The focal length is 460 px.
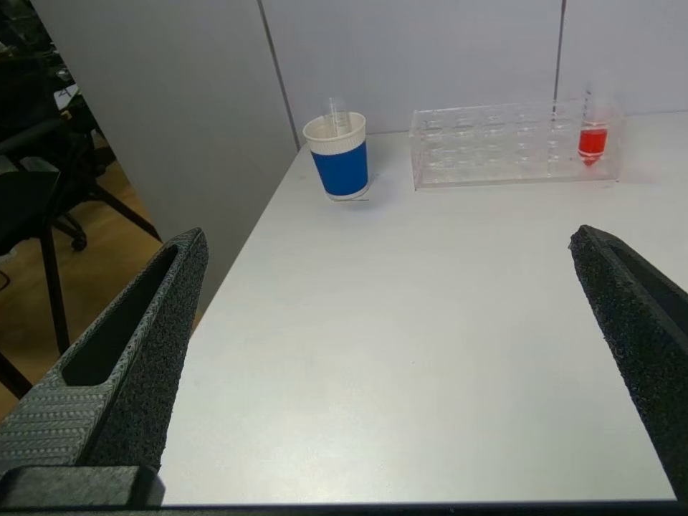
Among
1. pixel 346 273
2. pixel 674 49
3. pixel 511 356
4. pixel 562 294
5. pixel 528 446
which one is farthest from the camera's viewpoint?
pixel 674 49

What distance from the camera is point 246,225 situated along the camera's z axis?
103.8 centimetres

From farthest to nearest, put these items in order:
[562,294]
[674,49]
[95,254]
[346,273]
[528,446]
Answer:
[95,254], [674,49], [346,273], [562,294], [528,446]

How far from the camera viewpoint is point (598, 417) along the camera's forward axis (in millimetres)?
321

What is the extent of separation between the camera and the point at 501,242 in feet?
1.59

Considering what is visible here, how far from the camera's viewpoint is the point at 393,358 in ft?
1.30

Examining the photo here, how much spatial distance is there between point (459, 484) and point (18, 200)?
1612 mm

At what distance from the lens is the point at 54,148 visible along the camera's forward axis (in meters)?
1.80

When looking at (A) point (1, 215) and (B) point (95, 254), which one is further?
(B) point (95, 254)

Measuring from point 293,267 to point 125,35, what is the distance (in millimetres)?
552

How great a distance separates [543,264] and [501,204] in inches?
4.56

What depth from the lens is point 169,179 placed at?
99.6 centimetres

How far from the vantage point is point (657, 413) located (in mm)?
85

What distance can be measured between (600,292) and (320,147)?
18.95 inches

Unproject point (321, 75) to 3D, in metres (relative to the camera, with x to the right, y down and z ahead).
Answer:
(-0.034, -0.284, 0.719)

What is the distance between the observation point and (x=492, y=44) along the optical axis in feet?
2.04

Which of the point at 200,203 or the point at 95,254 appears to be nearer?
the point at 200,203

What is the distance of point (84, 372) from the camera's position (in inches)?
3.13

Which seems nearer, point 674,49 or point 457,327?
point 457,327

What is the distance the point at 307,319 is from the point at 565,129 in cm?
42.2

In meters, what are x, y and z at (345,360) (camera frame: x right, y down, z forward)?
(0.001, 0.090, 0.406)

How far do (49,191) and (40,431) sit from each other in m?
1.66

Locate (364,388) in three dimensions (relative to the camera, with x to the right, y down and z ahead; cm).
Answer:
(1.7, 10.7, 37.9)
